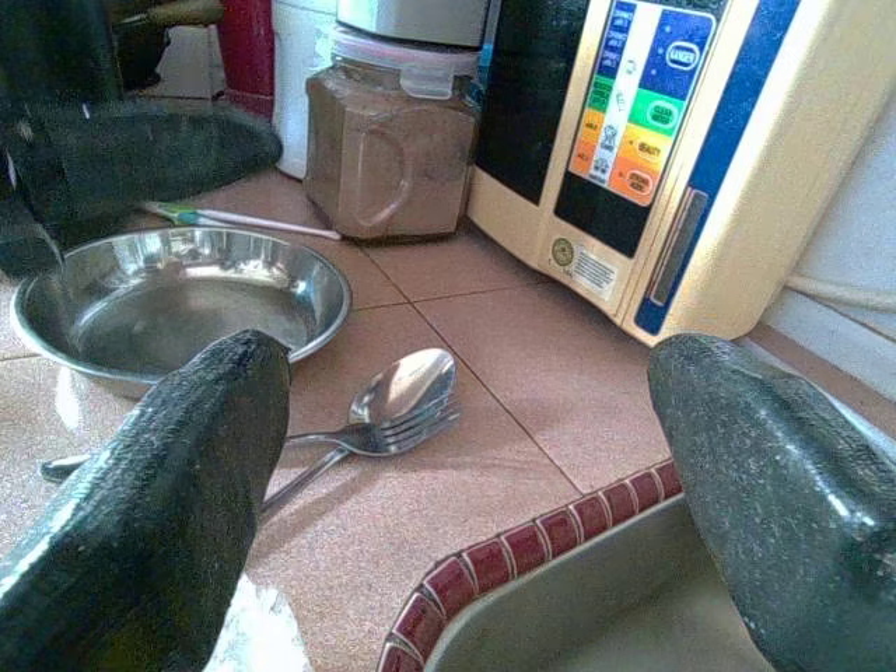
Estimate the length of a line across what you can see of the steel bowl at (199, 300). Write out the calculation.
Physical span: about 15.9 cm
Edges: (22, 340), (338, 269)
Span in the image = sqrt((338 - 22)^2 + (340 - 269)^2) = 324 px
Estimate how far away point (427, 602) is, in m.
0.210
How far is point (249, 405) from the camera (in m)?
0.079
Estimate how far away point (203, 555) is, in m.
0.063
